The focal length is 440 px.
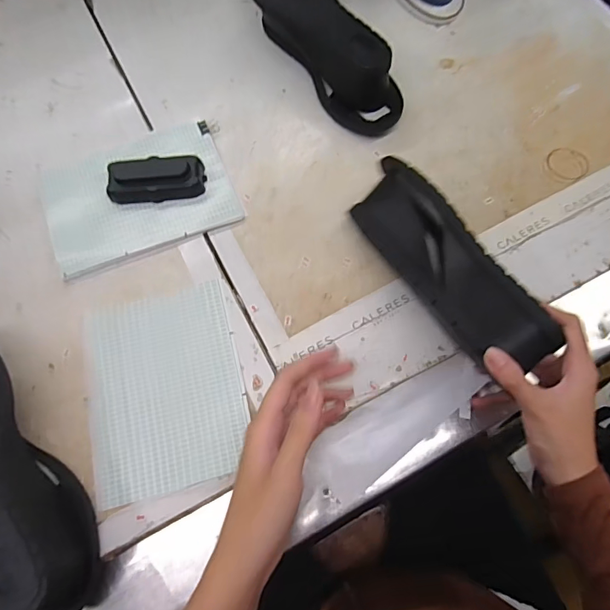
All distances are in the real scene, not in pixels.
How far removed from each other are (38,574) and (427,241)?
16.37 inches

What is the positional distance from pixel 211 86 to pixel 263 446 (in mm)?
489

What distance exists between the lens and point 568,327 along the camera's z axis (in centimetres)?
36.7

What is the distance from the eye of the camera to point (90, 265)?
49.3 cm

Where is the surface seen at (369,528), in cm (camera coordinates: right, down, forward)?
(9.5, 32.7, 62.5)

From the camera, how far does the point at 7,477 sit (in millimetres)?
352

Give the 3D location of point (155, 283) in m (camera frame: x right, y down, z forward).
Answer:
(-0.164, -0.023, 0.486)

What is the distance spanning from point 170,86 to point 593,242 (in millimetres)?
559

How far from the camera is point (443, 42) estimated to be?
607 millimetres

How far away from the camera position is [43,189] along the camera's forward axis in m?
0.538

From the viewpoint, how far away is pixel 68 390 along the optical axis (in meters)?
0.447

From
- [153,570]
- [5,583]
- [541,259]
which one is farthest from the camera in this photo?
[541,259]

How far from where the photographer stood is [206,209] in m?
0.520

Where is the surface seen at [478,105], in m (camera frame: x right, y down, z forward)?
(0.223, -0.254, 0.565)

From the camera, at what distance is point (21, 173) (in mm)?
548

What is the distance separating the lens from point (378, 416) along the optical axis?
1.483ft

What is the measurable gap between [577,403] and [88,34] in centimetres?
73.7

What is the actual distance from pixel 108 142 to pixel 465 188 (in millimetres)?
444

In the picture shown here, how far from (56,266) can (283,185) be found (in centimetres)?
27.3

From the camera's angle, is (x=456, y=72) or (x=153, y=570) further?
(x=456, y=72)

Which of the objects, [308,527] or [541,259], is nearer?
[308,527]

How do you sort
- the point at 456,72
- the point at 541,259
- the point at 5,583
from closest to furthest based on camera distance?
the point at 5,583
the point at 541,259
the point at 456,72
